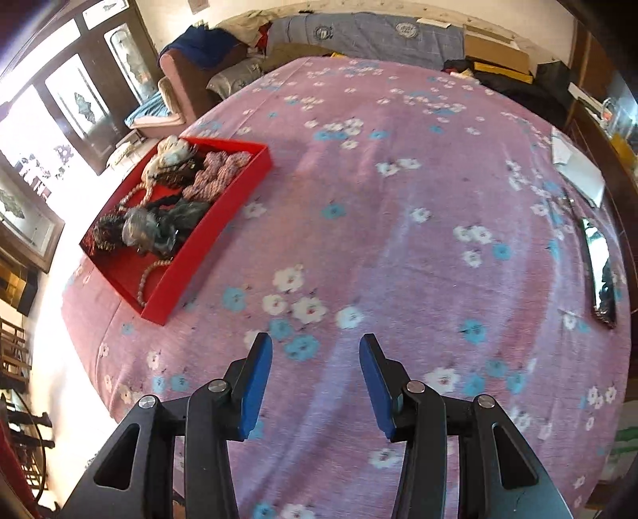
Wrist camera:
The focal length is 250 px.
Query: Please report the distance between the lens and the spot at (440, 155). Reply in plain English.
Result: 27 cm from the camera.
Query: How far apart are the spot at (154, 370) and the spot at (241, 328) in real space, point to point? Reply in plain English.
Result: My estimate is 11 cm.
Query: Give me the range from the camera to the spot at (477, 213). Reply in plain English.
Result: The camera is 22 cm from the spot at (477, 213).
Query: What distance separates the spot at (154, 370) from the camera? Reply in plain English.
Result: Roughly 19 cm from the viewpoint.
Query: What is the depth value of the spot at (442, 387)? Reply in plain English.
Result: It's roughly 16 cm from the lens.
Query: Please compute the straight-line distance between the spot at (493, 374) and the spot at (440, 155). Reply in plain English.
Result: I'd say 27 cm.
